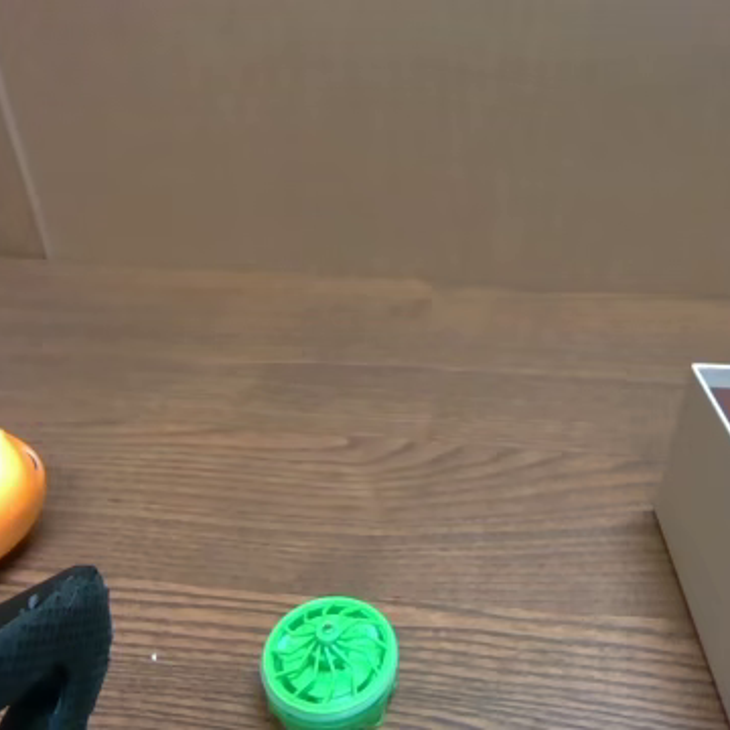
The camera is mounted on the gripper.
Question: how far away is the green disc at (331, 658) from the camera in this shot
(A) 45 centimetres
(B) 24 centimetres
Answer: B

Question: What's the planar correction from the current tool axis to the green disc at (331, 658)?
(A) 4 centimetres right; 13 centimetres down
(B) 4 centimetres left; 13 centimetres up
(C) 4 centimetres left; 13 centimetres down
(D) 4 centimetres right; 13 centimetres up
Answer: C

